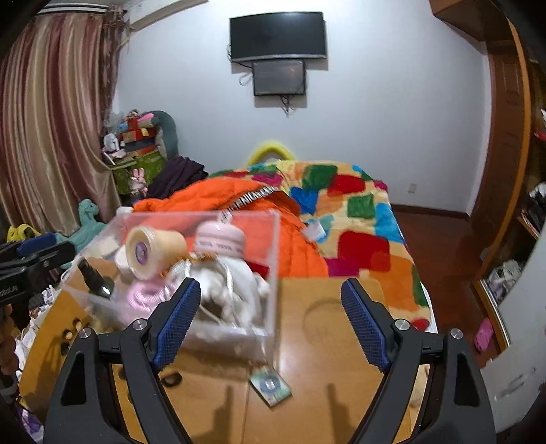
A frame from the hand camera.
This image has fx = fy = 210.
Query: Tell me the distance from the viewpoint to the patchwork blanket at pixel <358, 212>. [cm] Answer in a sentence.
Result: Its depth is about 63.5 centimetres.
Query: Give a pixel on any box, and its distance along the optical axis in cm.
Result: <273, 273>, 17.6 centimetres
